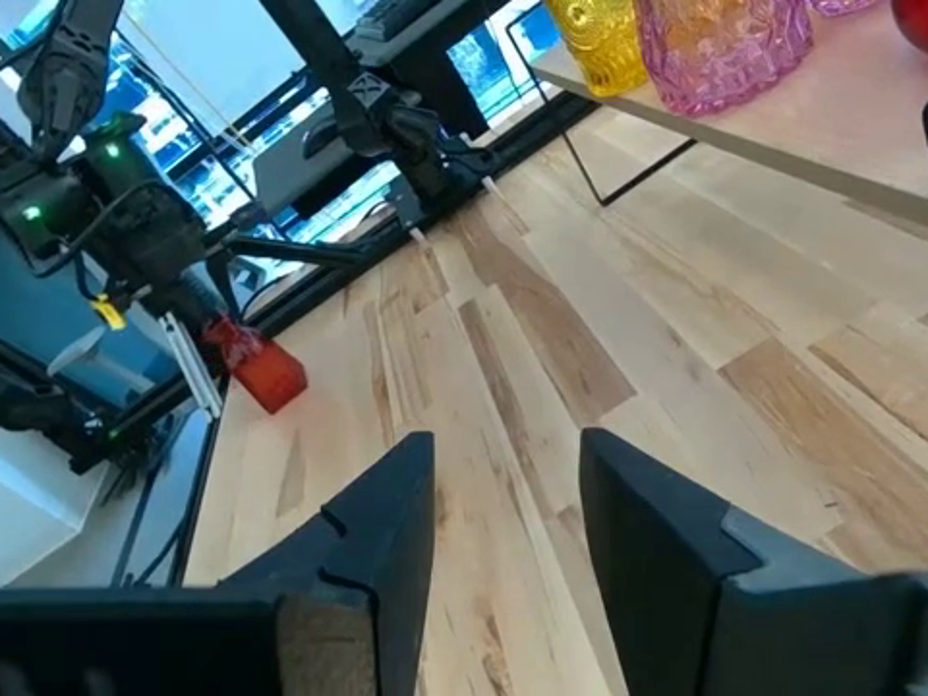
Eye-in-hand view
Question: If one sentence says the pink vase near (722, 45) is not left of centre and another says the pink vase near (722, 45) is not right of centre, which sentence is wrong, the second or the first?
Answer: The second.

Question: If you stood in front of the camera facing into its lens, which hand would be on the side of the pink vase near (722, 45): left or right?
Answer: Left.

